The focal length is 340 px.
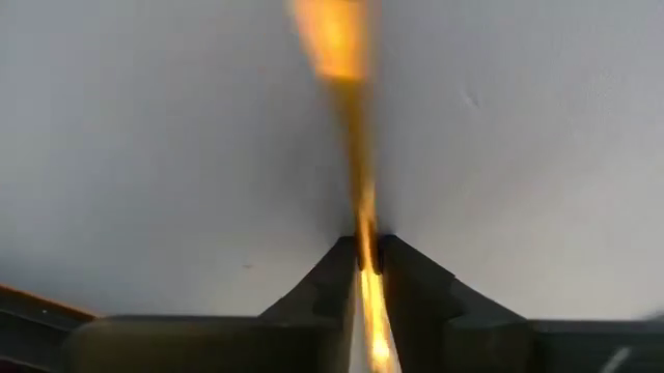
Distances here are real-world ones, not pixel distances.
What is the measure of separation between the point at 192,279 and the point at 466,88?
0.299ft

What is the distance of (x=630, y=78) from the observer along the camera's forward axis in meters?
0.08

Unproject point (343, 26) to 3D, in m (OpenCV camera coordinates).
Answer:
(0.002, -0.032, 0.065)

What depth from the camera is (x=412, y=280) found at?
0.07 metres

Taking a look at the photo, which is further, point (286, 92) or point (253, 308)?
point (253, 308)

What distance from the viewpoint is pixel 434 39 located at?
69mm

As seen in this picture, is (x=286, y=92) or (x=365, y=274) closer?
(x=286, y=92)

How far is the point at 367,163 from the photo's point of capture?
81 mm

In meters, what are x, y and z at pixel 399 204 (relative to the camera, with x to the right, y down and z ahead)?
(0.018, 0.004, 0.091)

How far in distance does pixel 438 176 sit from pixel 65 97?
0.290 ft

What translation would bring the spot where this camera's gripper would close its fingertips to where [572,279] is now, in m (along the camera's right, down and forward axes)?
(0.069, 0.011, 0.002)

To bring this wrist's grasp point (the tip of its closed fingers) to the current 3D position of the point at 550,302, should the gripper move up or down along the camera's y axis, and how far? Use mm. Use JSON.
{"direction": "down", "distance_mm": 20}

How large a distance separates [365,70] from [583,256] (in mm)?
94

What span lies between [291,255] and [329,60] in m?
0.06

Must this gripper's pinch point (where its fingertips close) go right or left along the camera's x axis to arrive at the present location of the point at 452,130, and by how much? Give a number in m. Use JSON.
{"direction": "right", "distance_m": 0.019}

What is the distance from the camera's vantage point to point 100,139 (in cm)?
7.7

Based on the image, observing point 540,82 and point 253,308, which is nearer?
point 540,82

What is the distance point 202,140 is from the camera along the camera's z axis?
78 millimetres

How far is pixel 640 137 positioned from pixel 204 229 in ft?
0.38

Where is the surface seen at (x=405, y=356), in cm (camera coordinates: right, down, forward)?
(1.7, 4.0, 8.0)

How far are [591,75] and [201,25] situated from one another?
0.09m

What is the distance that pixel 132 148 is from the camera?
0.08 metres

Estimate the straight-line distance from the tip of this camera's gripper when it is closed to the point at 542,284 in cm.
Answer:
6.1

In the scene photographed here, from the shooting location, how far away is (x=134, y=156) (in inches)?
3.11

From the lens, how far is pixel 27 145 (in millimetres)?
77
